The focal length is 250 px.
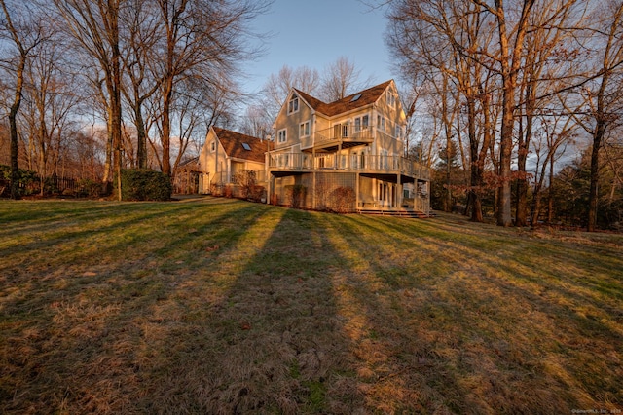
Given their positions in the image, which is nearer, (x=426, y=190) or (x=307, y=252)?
(x=307, y=252)

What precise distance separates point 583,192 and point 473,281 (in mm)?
27700

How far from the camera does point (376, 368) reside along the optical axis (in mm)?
2193

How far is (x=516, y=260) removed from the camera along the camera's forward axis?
5.48m

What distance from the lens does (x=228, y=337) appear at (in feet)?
8.27

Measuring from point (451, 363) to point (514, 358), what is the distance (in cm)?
69

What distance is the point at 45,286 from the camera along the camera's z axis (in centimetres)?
321

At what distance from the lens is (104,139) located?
3488 cm

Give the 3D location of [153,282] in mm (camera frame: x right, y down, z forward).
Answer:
(-2256, 1076, 3621)

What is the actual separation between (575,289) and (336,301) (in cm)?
390

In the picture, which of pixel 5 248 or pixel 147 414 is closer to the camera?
pixel 147 414

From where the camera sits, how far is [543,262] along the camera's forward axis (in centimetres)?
538

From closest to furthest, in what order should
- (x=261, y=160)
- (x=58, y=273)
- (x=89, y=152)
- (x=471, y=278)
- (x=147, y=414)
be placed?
(x=147, y=414) → (x=58, y=273) → (x=471, y=278) → (x=261, y=160) → (x=89, y=152)

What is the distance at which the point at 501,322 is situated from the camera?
3035 millimetres

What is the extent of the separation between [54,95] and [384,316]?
37340 millimetres

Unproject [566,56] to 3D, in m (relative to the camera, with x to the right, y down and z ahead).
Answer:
(8.84, -5.26, 8.82)

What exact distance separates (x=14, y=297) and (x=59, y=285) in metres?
0.43

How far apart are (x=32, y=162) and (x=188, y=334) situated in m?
38.5

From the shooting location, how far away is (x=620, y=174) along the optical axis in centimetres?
1828

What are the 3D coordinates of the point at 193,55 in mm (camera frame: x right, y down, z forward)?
(-7045, -9075, 15125)

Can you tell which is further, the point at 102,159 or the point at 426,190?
the point at 102,159

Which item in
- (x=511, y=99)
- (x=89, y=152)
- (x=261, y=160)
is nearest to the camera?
(x=511, y=99)

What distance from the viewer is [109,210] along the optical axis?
8.02 metres
